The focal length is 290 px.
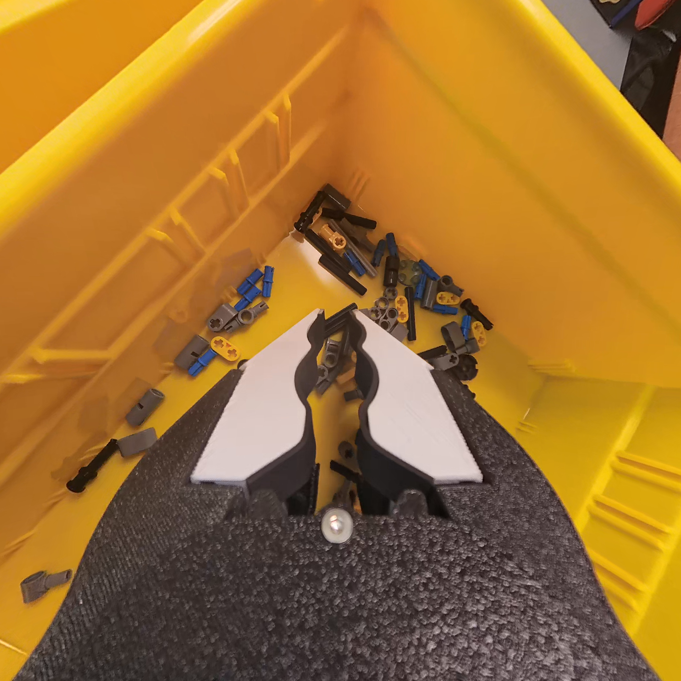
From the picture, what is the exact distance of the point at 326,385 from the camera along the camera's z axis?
152 millimetres

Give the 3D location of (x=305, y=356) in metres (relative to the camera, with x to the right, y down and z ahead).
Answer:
(-0.012, 0.006, 0.100)

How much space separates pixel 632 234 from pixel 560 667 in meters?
0.118

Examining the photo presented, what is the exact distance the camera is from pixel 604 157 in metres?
0.084

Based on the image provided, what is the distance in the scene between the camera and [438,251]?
6.11 inches

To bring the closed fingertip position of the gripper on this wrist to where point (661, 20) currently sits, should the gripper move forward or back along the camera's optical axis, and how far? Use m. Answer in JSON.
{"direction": "forward", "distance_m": 0.056}

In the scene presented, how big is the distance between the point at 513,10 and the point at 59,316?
13.5 centimetres

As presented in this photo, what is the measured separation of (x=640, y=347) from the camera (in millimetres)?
125

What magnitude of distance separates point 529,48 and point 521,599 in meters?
0.123

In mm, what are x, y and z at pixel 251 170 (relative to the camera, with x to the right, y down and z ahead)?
(-28, -55, 91)

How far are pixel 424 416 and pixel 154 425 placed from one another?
0.130m

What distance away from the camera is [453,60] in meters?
0.086

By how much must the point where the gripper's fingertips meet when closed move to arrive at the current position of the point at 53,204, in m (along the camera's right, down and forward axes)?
(-0.051, -0.010, -0.102)

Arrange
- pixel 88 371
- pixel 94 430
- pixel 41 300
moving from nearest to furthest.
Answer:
pixel 41 300
pixel 88 371
pixel 94 430

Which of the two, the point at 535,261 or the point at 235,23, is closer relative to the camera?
the point at 235,23

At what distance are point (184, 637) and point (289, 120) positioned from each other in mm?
121

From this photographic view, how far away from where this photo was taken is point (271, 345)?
0.349 ft

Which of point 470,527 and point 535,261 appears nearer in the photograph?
point 470,527

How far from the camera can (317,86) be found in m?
0.093

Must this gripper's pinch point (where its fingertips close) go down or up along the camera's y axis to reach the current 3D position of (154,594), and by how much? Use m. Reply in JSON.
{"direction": "down", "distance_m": 0.053}

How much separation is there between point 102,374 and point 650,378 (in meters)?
0.231

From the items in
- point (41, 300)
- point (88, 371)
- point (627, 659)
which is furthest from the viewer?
point (88, 371)

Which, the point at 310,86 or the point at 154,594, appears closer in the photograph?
the point at 154,594

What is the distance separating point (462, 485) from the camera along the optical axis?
6.2 centimetres

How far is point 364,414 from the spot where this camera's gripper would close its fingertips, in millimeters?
82

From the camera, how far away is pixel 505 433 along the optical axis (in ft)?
0.241

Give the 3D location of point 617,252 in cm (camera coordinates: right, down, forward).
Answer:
(9.8, -3.1, 10.1)
